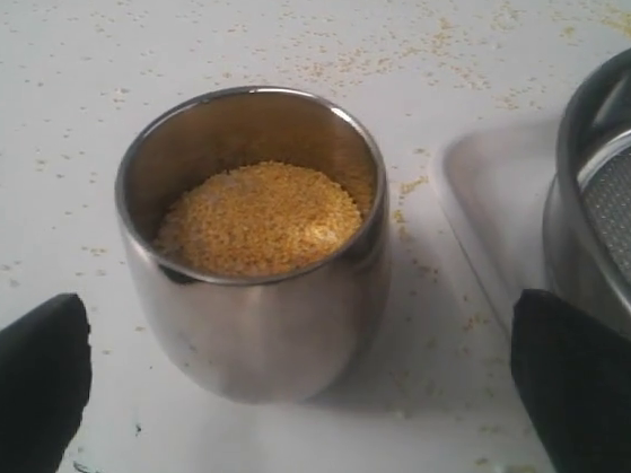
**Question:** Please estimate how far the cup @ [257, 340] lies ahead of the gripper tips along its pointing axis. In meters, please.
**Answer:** The cup @ [257, 340] is 0.007 meters ahead.

